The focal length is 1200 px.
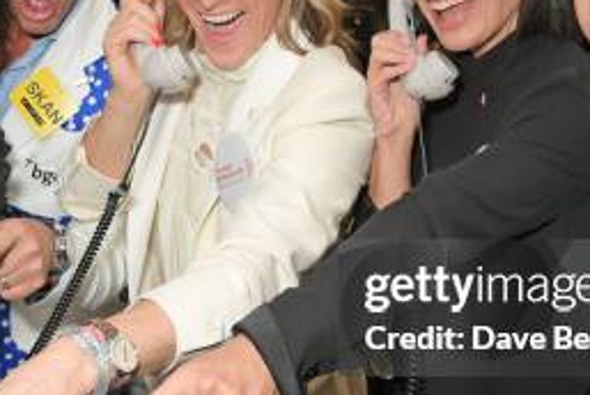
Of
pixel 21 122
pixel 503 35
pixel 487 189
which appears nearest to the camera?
pixel 487 189

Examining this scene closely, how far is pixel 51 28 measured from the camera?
214 cm

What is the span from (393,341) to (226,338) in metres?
0.31

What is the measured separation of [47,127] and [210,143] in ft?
1.48

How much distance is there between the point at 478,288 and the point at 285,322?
429 mm

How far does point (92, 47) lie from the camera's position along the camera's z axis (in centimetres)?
211

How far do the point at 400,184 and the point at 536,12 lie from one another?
310mm

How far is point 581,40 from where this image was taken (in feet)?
5.78

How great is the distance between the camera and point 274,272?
1.43 meters

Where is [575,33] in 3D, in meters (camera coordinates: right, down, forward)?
(0.39, -0.23, 1.71)

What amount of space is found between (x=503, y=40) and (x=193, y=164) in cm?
48

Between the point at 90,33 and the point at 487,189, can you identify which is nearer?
the point at 487,189

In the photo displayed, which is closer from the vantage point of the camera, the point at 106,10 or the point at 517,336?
the point at 517,336

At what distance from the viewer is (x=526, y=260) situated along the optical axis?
1.60m

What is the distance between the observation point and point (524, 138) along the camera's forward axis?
1.53 m

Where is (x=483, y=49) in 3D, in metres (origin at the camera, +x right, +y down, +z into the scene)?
(0.27, -0.22, 1.77)

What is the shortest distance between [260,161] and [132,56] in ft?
1.08

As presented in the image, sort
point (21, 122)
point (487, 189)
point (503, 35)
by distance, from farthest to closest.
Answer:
point (21, 122) → point (503, 35) → point (487, 189)

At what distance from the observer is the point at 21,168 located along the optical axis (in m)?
2.06

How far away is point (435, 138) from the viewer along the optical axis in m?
1.80

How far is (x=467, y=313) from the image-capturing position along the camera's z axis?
1.61 metres

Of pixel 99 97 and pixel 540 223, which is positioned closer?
pixel 540 223

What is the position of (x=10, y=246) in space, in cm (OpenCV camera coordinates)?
(-41, 7, 171)
